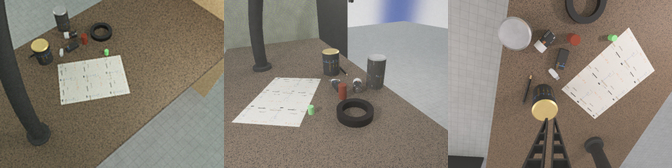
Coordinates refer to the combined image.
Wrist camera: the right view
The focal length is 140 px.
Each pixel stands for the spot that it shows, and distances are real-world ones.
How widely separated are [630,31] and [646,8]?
7.7 centimetres

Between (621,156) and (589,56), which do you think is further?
(621,156)

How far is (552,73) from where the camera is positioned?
1.461ft

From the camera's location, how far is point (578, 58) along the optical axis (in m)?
0.447

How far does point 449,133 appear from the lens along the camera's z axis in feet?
4.088

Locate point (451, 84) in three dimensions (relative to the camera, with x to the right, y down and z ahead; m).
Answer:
(-0.853, 0.004, 1.063)

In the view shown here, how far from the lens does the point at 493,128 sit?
0.510 metres

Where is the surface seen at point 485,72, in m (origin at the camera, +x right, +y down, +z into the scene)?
(-0.586, -0.090, 1.067)

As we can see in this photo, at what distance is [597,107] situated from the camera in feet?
1.795

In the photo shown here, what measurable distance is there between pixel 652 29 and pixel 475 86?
120.8cm

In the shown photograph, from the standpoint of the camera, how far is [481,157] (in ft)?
4.653

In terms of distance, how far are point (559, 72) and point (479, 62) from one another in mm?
844

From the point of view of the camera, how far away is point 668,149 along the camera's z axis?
1.936 metres

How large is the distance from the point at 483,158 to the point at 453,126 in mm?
474

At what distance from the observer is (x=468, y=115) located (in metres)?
1.202

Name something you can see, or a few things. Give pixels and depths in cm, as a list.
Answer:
- battery (545,41): 37.6 cm
- pen (526,89): 45.6 cm
- can (515,33): 27.4 cm
- box (562,58): 41.6 cm
- plug (554,73): 44.6 cm
- cylinder (573,38): 36.4 cm

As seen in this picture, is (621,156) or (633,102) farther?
(621,156)

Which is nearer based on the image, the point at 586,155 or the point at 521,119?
the point at 521,119
